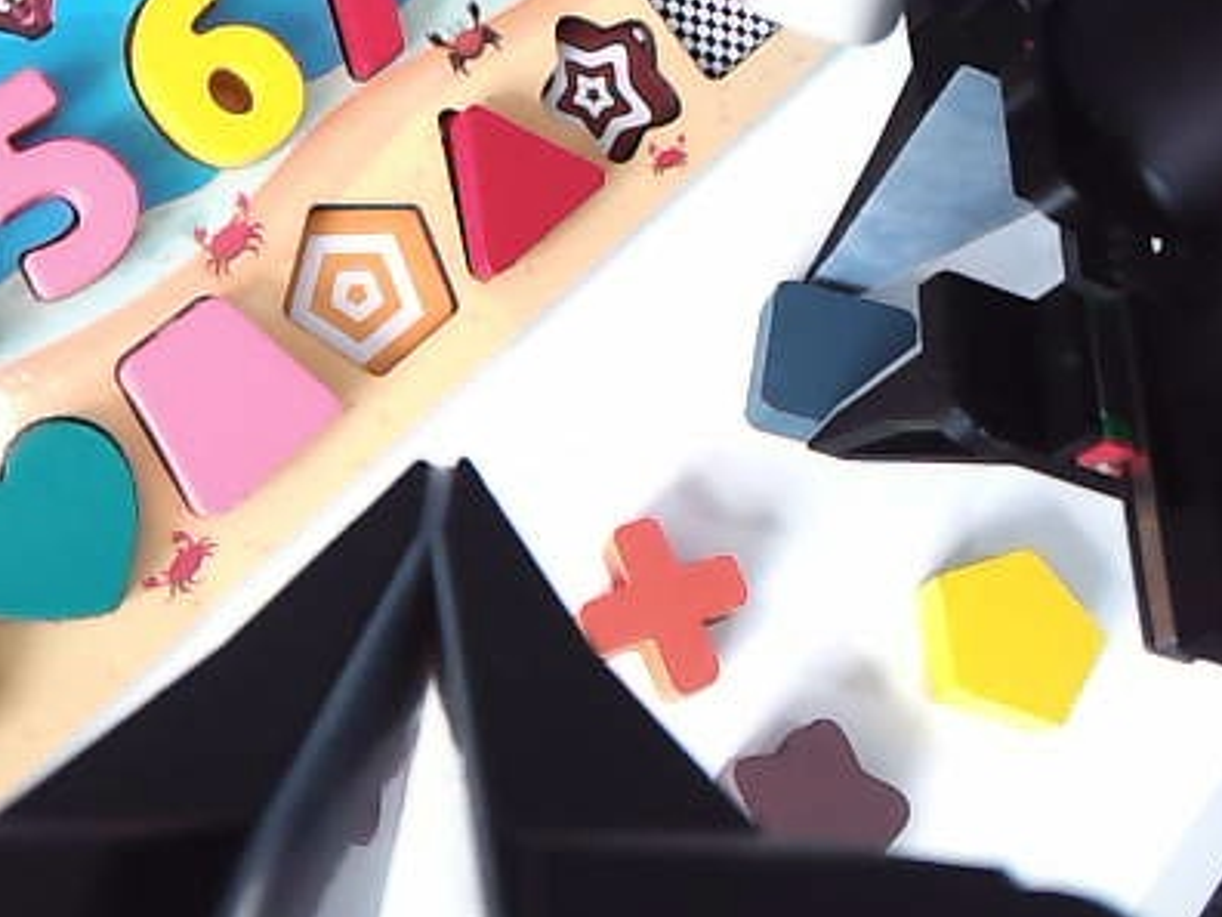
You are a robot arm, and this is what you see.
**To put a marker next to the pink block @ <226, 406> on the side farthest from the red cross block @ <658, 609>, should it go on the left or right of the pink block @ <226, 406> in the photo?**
left

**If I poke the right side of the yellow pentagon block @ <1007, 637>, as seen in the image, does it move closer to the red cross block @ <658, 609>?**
yes

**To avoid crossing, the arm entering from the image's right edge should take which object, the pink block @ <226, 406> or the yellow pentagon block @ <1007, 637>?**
the yellow pentagon block

